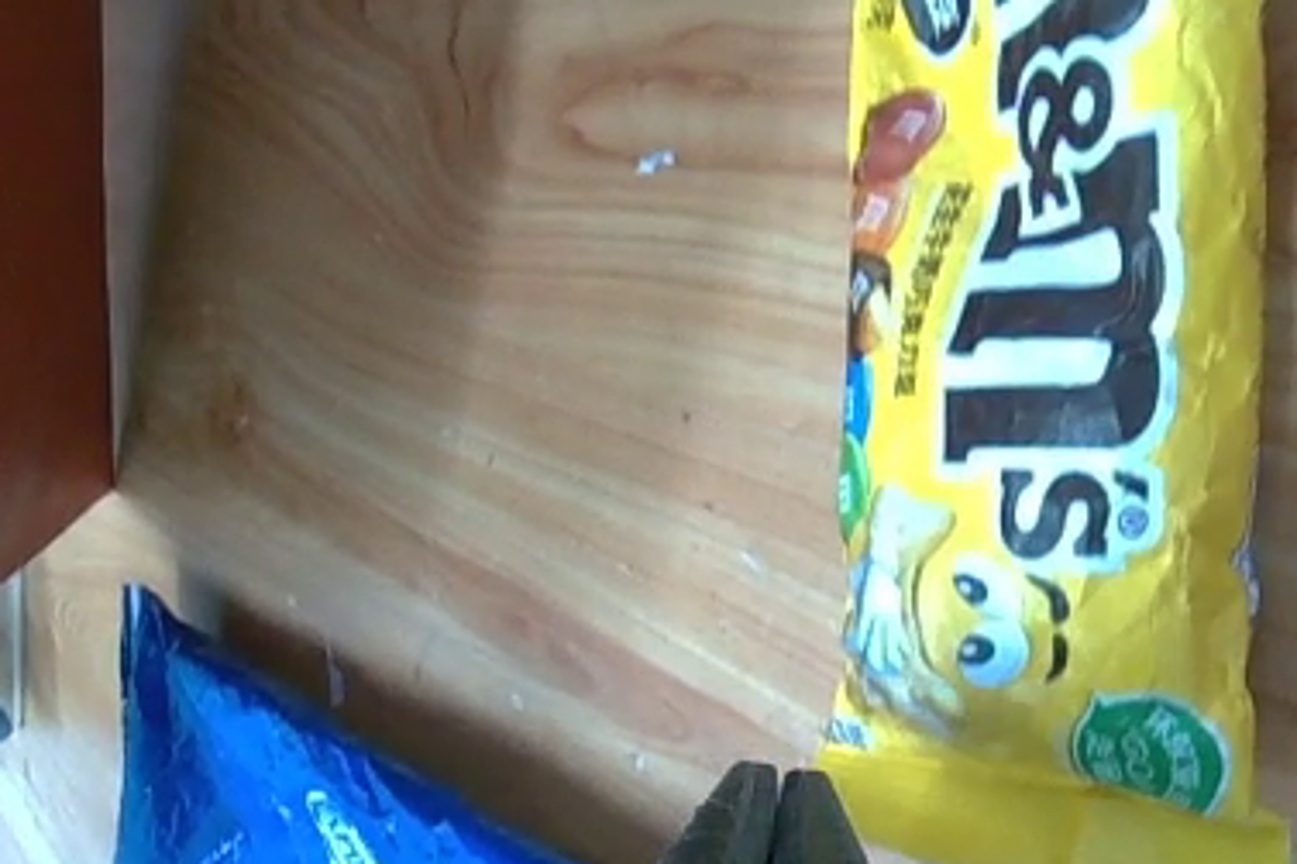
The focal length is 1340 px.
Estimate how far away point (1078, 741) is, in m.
0.138
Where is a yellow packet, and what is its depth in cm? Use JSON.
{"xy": [1047, 452], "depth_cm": 13.5}
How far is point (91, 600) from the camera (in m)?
0.449
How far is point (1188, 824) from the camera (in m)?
0.137
